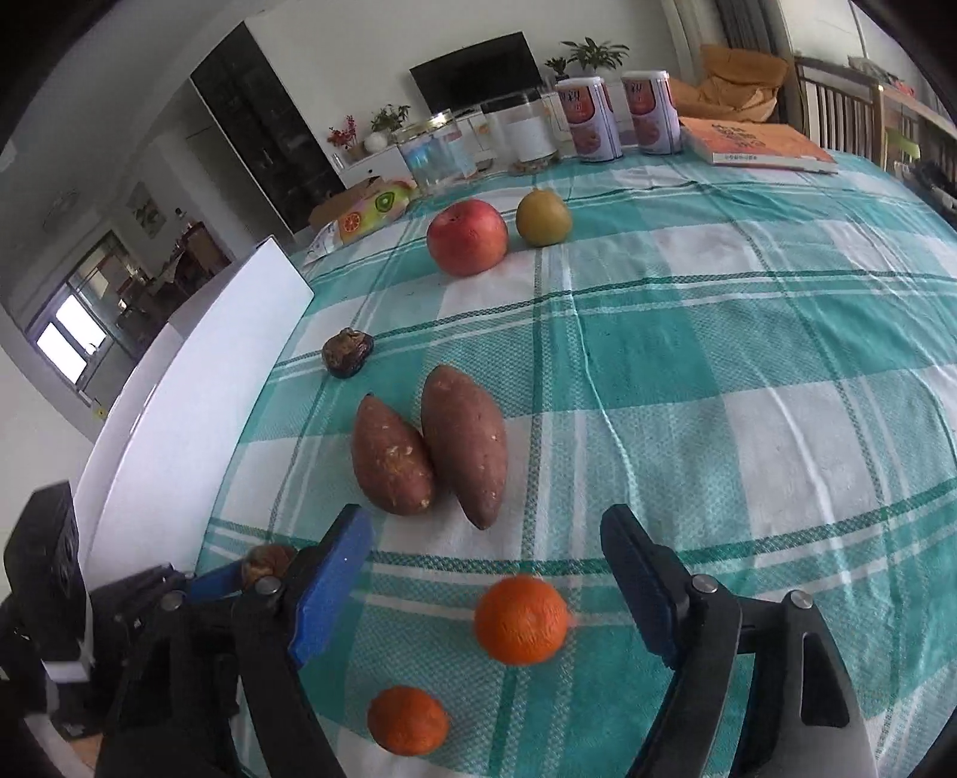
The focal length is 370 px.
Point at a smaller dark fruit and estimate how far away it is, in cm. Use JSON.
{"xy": [349, 353], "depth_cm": 26.3}
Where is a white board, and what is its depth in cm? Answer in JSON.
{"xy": [198, 383], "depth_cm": 25.2}
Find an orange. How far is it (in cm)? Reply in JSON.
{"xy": [520, 619], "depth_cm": 11.1}
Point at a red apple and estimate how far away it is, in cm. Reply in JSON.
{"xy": [468, 237], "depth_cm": 26.1}
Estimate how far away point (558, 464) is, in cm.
16.9
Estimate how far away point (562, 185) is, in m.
0.362
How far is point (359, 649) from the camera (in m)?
0.144
